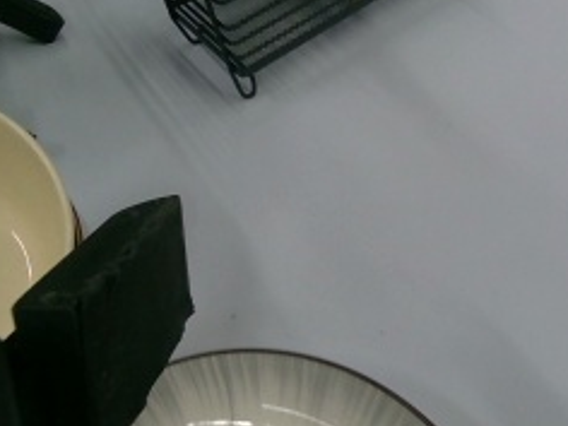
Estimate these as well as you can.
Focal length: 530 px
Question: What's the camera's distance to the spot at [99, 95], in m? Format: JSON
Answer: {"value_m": 0.33}

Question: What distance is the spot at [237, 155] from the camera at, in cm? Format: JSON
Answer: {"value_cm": 29}

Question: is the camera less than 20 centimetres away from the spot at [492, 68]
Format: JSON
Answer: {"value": false}

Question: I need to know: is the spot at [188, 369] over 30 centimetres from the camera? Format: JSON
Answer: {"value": false}

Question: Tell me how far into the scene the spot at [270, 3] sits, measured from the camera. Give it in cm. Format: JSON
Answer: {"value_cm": 35}

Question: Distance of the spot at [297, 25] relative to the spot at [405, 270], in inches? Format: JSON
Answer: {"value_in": 7}

